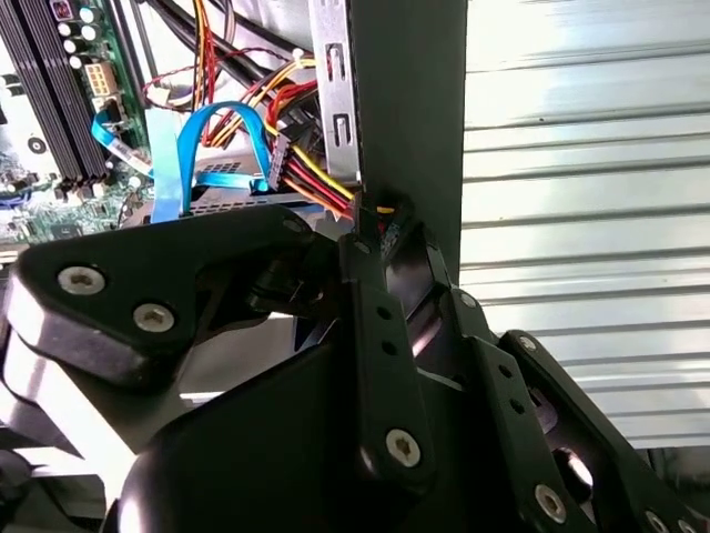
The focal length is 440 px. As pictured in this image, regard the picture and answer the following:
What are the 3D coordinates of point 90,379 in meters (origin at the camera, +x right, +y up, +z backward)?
(-0.041, -0.018, -0.068)

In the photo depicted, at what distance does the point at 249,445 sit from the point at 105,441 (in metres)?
0.022

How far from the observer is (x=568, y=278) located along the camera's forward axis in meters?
0.383

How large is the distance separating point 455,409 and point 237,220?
0.063 meters

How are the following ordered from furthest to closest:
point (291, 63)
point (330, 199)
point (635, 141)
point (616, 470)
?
point (635, 141) → point (291, 63) → point (330, 199) → point (616, 470)

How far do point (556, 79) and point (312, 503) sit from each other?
324 mm

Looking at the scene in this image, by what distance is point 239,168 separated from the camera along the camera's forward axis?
280mm

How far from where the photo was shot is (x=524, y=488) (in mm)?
68

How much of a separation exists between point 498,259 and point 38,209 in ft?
1.209

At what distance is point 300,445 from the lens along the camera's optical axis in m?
0.066

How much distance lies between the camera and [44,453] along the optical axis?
1.657 feet

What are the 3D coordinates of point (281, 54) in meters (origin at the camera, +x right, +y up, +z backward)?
(-0.047, 0.136, -0.284)

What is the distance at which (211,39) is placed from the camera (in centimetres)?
22.7

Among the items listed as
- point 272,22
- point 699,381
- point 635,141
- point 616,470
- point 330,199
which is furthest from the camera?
point 699,381

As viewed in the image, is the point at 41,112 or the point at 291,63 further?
the point at 41,112

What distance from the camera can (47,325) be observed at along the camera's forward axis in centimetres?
6.4

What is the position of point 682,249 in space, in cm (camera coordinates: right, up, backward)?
(27.8, 1.3, -36.6)

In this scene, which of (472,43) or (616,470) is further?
(472,43)

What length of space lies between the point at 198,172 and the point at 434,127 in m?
0.165

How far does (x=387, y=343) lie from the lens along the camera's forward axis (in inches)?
3.40

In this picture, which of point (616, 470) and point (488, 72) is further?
point (488, 72)

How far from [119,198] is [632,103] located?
1.242 ft

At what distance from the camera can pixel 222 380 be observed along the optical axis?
245 mm
